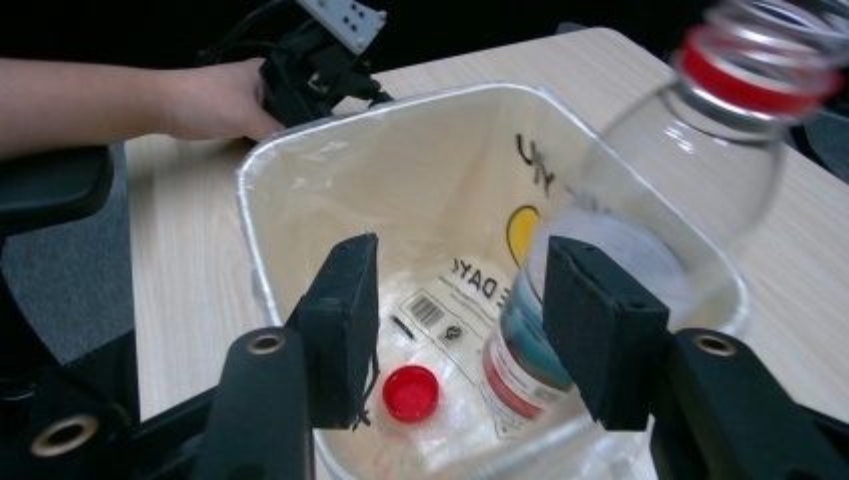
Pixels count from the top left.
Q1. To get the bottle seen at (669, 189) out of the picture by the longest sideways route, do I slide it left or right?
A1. left

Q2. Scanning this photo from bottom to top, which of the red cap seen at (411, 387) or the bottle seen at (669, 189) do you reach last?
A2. the bottle

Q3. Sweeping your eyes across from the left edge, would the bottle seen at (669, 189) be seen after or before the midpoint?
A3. after

